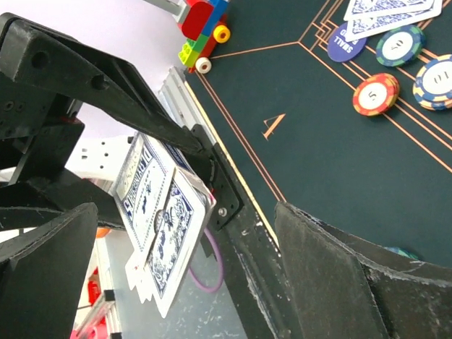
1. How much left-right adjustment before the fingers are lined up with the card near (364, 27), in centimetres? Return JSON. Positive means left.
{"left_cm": -19.9}
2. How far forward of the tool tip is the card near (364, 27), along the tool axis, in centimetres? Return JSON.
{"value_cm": 26.5}
